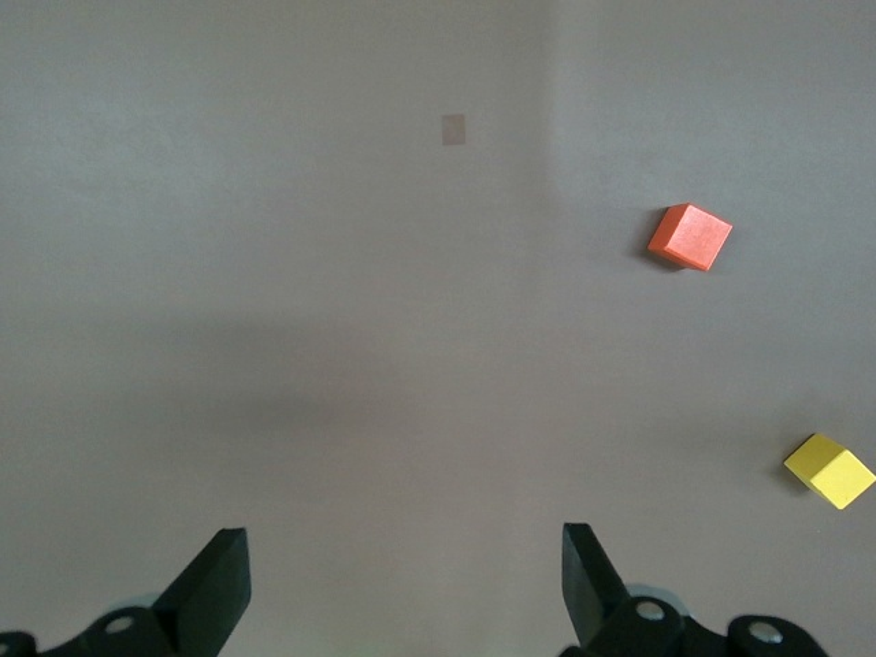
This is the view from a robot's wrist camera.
Operator: How far is the orange cube at pixel (687, 237) in front of your fingers, counting only the gripper's forward direction? (in centimetres)
Robot: ~35.3 centimetres.
Operator: the move, not forward, that aims the claw at the orange cube at pixel (687, 237)? (in centimetres)
Robot: Right 24.4 centimetres / up 12.5 centimetres.
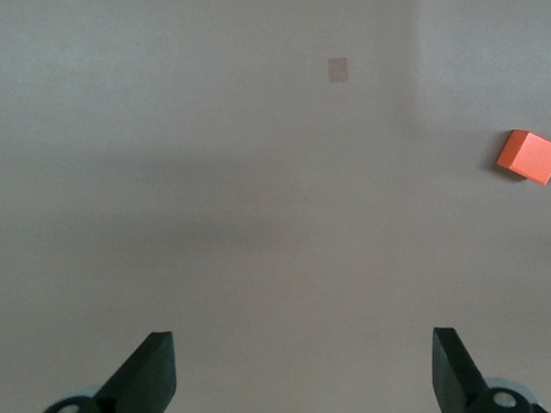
Operator: How far is the orange cube at pixel (529, 155) in front of your fingers, counting only the gripper's forward direction? (in centimetres)
Robot: ~35.5 centimetres.
Operator: the move, not forward, that aims the claw at the orange cube at pixel (529, 155)? (in centimetres)
Robot: Right 24.0 centimetres / up 5.1 centimetres.
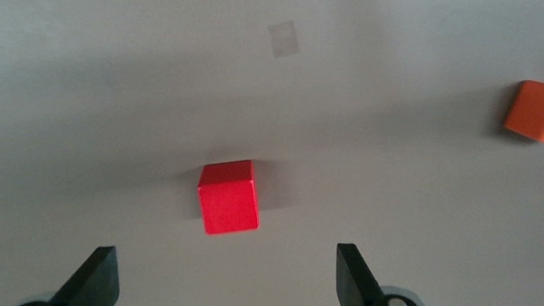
Operator: How far is the red block at pixel (228, 197) in front of your fingers, counting only the gripper's forward direction? (in centimetres)
Robot: ~15.7 centimetres.
